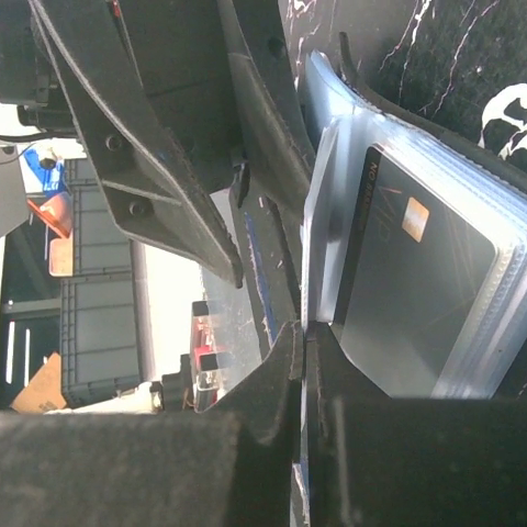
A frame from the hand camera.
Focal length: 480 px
Input: Once the photo is flipped top to bottom, which side of the frame holds the dark credit card located at (407, 286), right or left?
A: right B: left
Output: A
Input: To tow the dark credit card located at (407, 286) further from the centre of the photo, which side of it should the rope be tied to, right or left?
A: left B: right
Output: B
